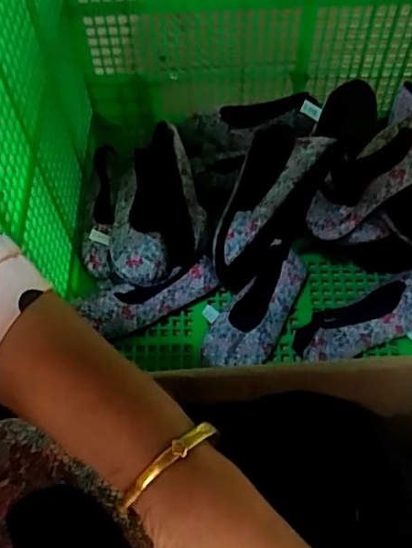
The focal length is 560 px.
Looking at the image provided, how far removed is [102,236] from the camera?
839 mm

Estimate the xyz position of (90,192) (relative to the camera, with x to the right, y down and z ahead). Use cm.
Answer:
(-18.5, -12.4, 91.3)

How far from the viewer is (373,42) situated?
0.901m

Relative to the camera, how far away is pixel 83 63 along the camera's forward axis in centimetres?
90.2

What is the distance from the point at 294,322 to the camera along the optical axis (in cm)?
83.7

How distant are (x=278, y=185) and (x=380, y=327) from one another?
0.243 metres

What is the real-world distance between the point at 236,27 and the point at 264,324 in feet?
1.479

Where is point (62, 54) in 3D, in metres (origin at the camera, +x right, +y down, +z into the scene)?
(-0.199, -0.297, 0.823)

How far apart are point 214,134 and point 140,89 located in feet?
0.464

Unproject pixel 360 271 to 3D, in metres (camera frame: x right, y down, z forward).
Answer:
(0.241, 0.001, 0.884)

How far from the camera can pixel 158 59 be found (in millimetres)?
952

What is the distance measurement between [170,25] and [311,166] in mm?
324

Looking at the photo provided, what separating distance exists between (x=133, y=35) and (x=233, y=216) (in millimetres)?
318

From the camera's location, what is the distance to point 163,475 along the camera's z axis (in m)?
0.215

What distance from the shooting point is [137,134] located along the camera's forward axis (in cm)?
101.6

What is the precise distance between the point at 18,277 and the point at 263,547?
0.169 metres

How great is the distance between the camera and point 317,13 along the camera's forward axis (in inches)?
34.27

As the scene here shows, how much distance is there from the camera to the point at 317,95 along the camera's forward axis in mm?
979
